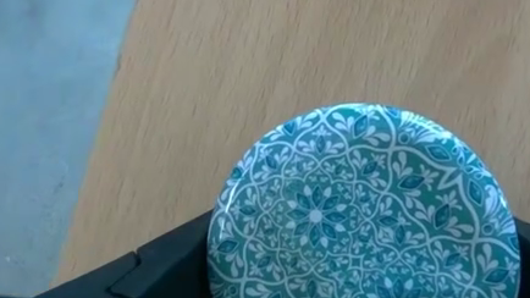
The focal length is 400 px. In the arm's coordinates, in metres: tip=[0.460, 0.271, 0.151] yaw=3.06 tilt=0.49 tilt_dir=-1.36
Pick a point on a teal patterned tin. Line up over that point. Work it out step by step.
Teal patterned tin: pixel (364, 239)
Going straight down, the gripper lands at: (352, 221)
Gap right in the picture ~ 0.004 m
Gap up in the picture ~ -0.002 m
Picture right, in the arm's axes = (cos(yaw), sin(yaw)) = (cos(3.06), sin(3.06)) = (-0.997, 0.082)
Picture up, in the arm's axes = (-sin(yaw), cos(yaw)) = (-0.082, -0.997)
Move = gap right * picture right + gap up * picture up = 0.004 * (-0.997, 0.082) + (-0.002) * (-0.082, -0.997) = (-0.004, 0.002) m
New position = tip + move = (0.460, 0.271) + (-0.004, 0.002) = (0.456, 0.273) m
Length of the move = sqrt((-0.004)**2 + 0.002**2) = 0.004 m
Lined up to begin with (within 0.02 m)? 0.004 < 0.02, so yes
